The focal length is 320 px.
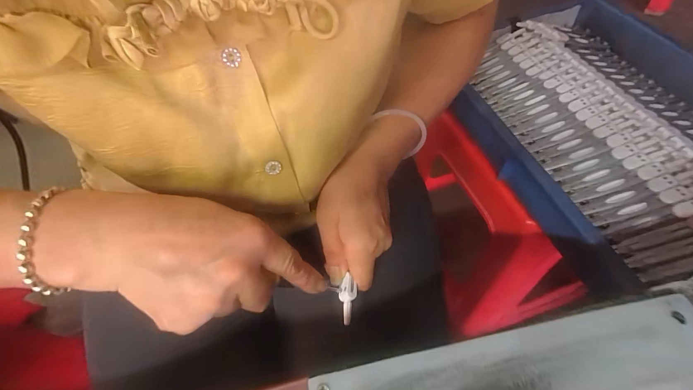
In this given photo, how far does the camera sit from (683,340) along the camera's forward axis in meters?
0.15

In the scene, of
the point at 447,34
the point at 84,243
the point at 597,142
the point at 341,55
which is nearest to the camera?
the point at 84,243

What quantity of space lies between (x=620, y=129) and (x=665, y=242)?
133 mm

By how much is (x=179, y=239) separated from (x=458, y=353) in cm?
16.3

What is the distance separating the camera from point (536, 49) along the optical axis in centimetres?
44.6

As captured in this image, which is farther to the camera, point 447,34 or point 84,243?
point 447,34

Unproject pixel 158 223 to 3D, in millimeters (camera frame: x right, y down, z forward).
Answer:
(-108, 17, 182)

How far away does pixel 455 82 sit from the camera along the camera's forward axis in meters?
0.32

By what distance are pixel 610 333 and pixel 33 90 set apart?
30.4 cm

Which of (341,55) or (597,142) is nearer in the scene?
(341,55)

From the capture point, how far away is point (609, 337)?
0.16 m

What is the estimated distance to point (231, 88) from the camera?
20.9cm

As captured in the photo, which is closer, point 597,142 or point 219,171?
point 219,171

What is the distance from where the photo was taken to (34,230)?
0.546ft

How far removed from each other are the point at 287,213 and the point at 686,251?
1.214ft

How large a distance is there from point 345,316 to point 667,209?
13.13 inches

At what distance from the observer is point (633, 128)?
358mm

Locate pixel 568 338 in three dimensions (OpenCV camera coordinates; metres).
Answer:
(0.111, 0.072, 0.158)

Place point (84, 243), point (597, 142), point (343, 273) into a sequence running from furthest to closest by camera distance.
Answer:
point (597, 142) → point (343, 273) → point (84, 243)

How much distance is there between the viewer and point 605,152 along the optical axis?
35.3 centimetres

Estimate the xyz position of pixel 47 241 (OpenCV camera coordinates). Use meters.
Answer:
(-0.158, 0.025, 0.166)

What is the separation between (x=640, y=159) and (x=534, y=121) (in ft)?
0.38

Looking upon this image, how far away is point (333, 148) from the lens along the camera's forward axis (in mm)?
255
